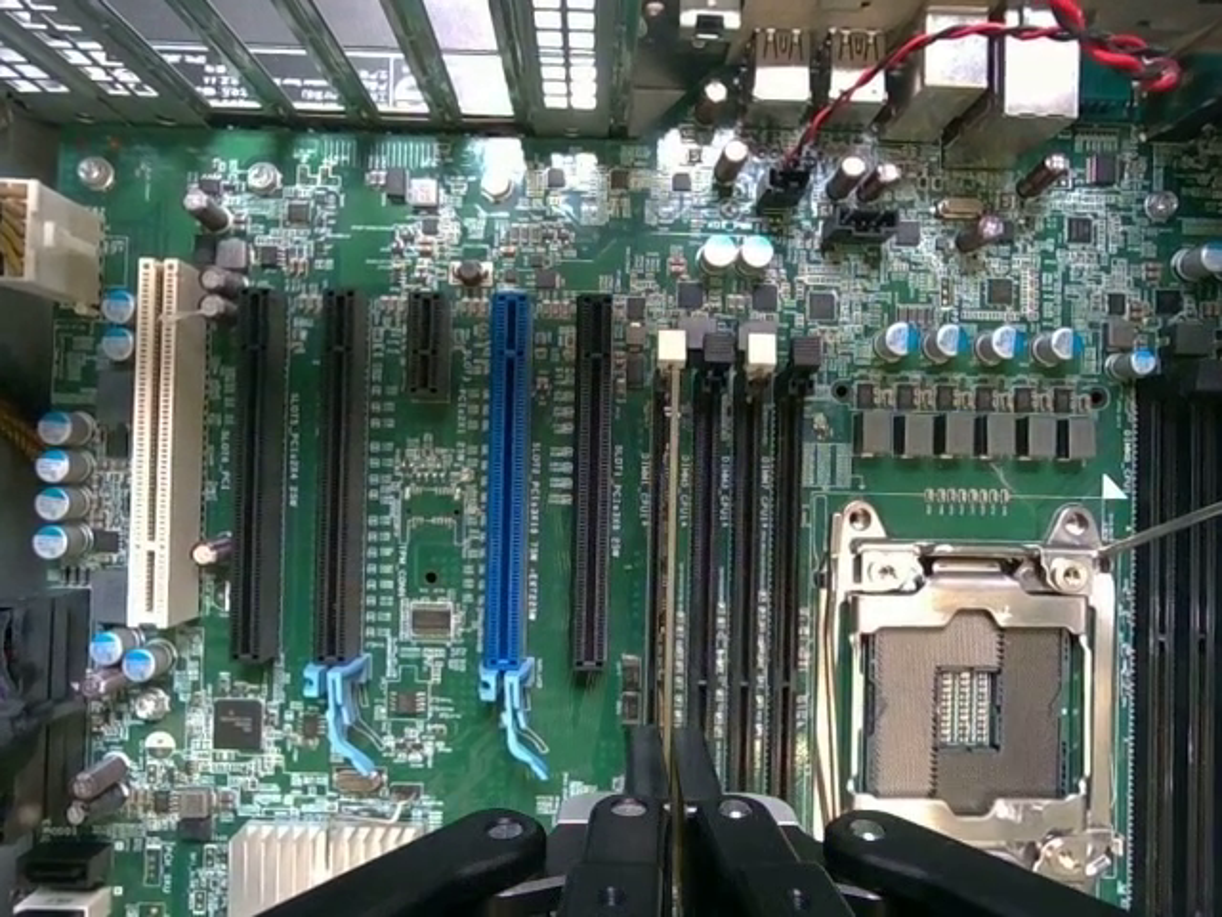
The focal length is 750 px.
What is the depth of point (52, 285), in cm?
17.3
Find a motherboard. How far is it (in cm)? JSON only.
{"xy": [493, 453], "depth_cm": 18.4}
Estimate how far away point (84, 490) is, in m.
0.187
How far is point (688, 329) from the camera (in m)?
0.191
